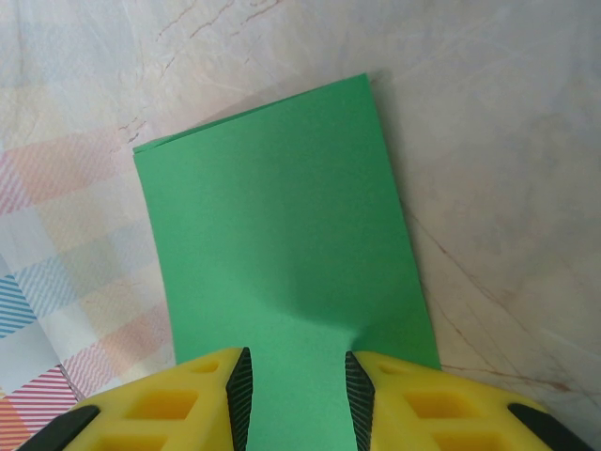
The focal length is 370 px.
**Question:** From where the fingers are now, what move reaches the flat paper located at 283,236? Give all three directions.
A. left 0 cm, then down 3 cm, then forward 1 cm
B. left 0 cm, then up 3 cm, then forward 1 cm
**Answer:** B.

